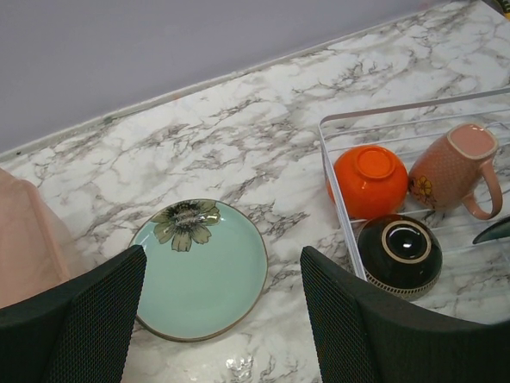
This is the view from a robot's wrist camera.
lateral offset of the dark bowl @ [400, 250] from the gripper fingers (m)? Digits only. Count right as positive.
+0.192
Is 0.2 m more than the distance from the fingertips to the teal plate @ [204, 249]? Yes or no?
No.
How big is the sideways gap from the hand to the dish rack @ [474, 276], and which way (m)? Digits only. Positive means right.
+0.321
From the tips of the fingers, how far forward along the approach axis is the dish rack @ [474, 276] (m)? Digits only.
0.136
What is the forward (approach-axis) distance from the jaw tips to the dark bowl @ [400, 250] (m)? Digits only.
0.128
